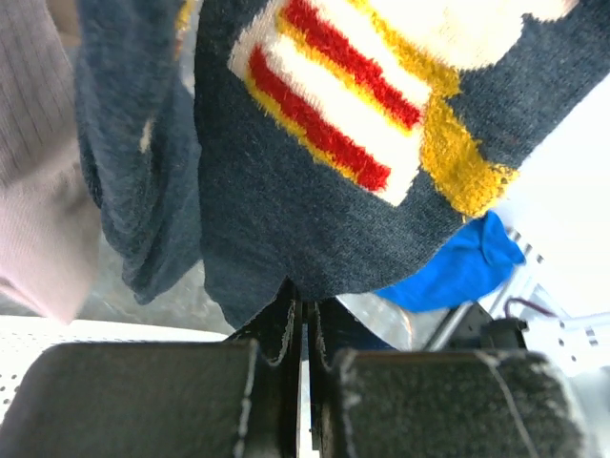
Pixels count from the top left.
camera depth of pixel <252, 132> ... 9.2 cm
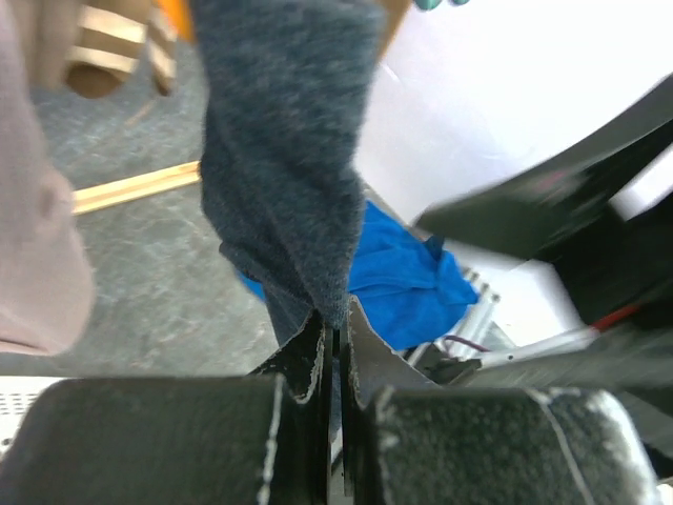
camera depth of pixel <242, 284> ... 57.1 cm
